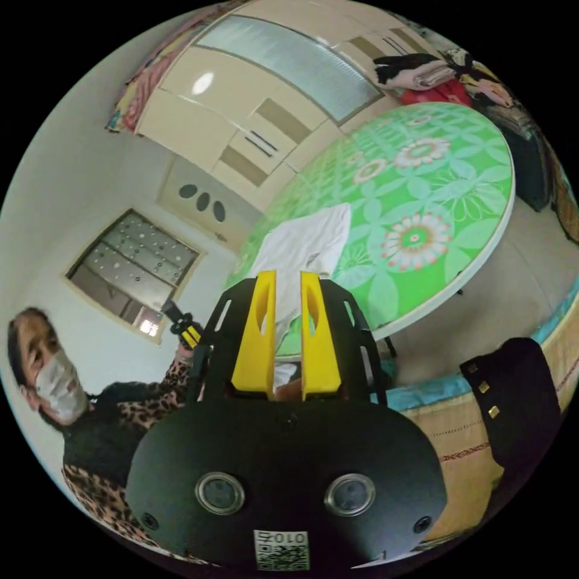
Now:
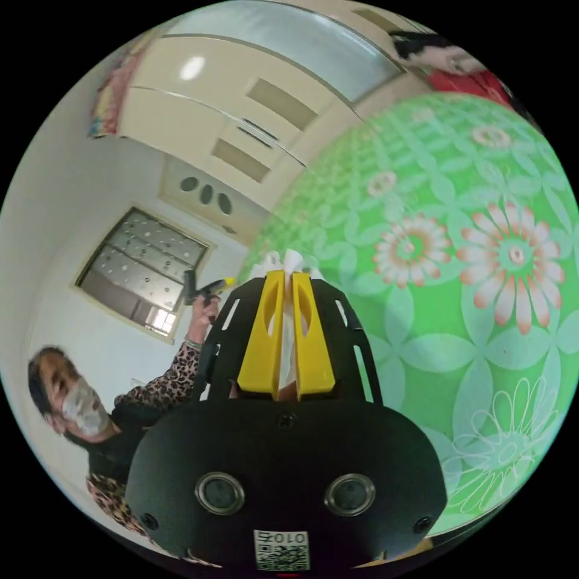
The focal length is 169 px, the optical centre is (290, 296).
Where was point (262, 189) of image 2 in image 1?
[259, 192]
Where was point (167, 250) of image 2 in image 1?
[159, 252]
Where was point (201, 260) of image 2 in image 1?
[192, 265]
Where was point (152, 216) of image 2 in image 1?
[148, 220]
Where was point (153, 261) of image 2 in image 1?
[145, 262]
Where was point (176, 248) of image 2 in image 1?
[168, 252]
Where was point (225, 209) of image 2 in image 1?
[219, 217]
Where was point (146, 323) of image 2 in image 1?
[134, 322]
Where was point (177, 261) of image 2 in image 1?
[168, 263]
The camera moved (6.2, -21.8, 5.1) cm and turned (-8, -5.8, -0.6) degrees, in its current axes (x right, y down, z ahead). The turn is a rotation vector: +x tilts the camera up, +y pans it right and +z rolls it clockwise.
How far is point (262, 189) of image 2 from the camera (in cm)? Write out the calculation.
Match in image 1: (259, 192)
Lens distortion: too large to triangulate
Depth: about 91.5 cm
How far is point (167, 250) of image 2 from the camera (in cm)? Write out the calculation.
Match in image 1: (159, 252)
Lens distortion: too large to triangulate
Depth: about 154.9 cm
